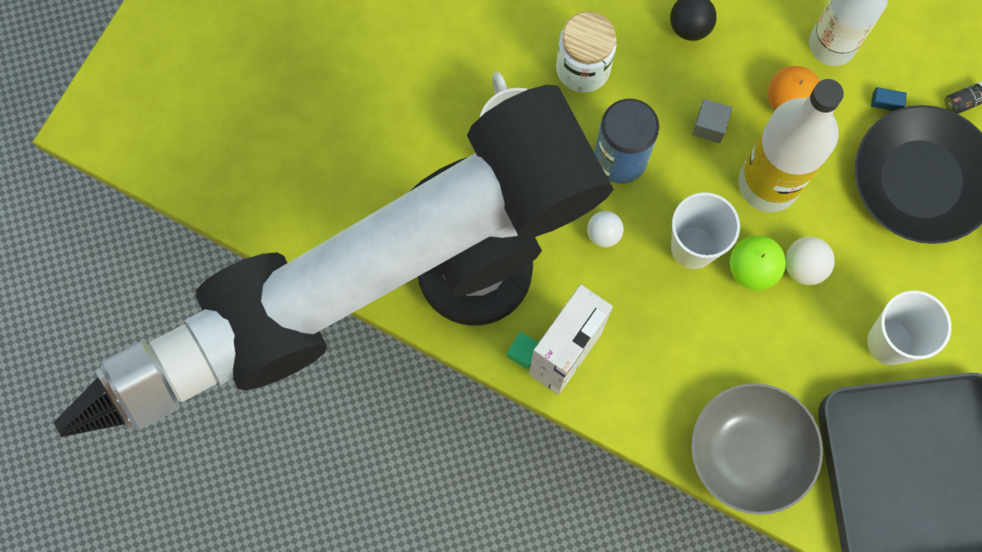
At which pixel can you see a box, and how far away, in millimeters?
(569, 339), 1501 millimeters

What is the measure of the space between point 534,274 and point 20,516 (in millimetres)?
1286

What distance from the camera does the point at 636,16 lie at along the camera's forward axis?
175.9 centimetres

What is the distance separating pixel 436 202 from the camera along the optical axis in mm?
1389

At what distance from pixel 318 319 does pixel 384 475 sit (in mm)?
1102

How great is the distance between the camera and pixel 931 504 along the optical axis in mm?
1617

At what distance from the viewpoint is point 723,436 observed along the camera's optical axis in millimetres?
1632

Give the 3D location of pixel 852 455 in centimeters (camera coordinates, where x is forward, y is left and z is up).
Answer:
(162.9, -41.8, -20.7)

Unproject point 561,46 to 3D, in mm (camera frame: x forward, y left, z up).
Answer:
(1659, -83, 270)

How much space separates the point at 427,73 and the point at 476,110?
0.077 metres

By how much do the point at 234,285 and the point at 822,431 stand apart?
691mm

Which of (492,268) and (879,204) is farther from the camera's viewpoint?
(879,204)

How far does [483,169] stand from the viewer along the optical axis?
1.369 m

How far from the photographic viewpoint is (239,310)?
1.475 meters

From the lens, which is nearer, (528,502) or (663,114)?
(663,114)

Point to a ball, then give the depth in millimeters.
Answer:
(693,18), 1701 millimeters

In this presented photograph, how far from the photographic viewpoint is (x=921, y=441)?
1.634 metres

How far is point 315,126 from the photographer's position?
5.652 feet

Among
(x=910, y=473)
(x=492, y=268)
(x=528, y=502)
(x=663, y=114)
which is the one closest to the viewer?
(x=492, y=268)
